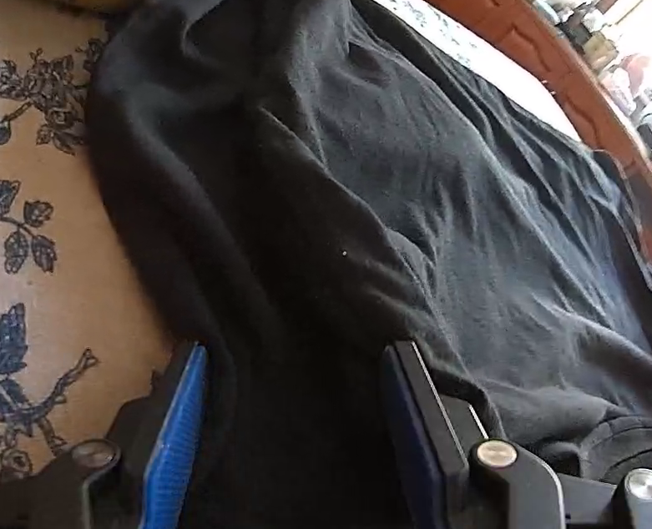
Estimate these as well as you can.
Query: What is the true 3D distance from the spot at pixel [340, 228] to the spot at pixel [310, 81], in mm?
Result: Around 80 mm.
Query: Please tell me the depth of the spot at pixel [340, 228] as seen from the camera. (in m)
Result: Roughly 0.138 m from the viewpoint.
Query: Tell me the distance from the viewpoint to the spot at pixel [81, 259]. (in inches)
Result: About 4.8 in.
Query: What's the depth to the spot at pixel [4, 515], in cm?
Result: Its depth is about 6.1 cm.
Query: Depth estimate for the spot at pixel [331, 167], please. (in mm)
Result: Close to 178 mm.
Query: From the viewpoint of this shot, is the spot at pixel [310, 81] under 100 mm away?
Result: nope
